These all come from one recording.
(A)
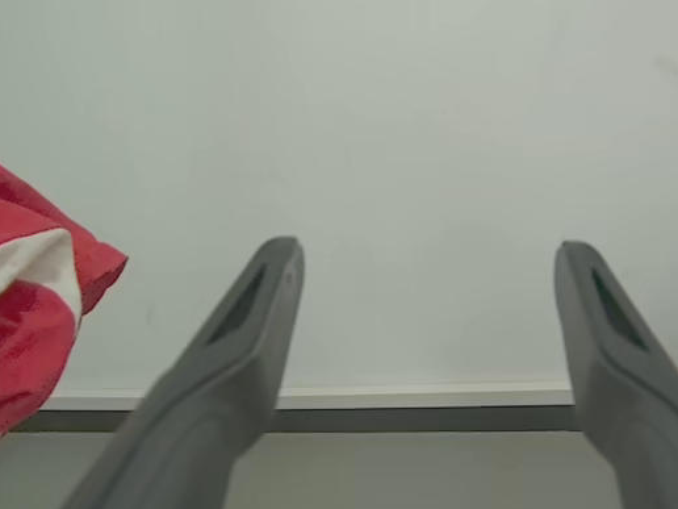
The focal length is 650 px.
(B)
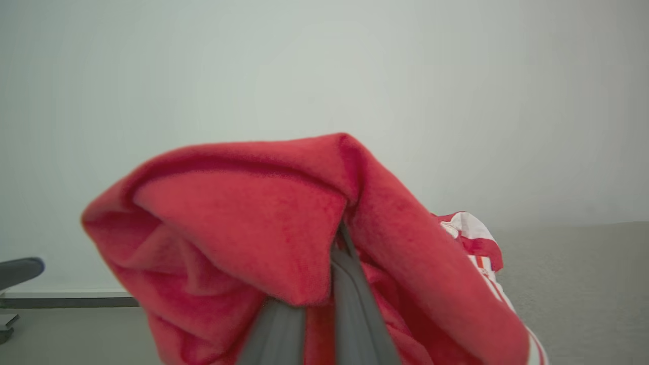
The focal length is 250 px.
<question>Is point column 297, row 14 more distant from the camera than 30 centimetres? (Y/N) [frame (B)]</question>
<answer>Y</answer>
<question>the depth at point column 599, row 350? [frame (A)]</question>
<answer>7.9 centimetres</answer>
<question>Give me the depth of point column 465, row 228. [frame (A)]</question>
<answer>68.9 centimetres</answer>
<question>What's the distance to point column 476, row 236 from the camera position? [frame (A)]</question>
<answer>68.9 centimetres</answer>
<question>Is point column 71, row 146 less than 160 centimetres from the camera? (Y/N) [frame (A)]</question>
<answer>Y</answer>
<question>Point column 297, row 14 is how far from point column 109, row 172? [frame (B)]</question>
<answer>59.9 centimetres</answer>
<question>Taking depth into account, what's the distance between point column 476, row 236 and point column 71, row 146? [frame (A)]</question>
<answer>47.6 centimetres</answer>
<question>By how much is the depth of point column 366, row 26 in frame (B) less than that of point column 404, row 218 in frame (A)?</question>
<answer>16.2 centimetres</answer>
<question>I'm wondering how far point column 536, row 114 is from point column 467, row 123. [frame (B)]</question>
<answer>19.7 centimetres</answer>
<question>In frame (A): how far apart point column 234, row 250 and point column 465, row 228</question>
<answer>27.7 centimetres</answer>
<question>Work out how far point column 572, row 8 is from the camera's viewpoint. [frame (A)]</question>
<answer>55.6 centimetres</answer>
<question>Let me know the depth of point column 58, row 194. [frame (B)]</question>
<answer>62.4 centimetres</answer>
